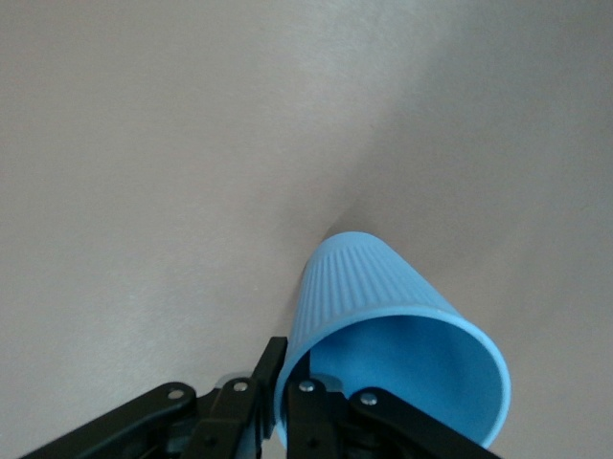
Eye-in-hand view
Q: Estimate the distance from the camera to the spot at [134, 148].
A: 213 mm.
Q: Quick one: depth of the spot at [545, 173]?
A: 219 mm.
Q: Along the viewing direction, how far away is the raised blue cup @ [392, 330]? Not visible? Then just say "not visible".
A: 211 mm.
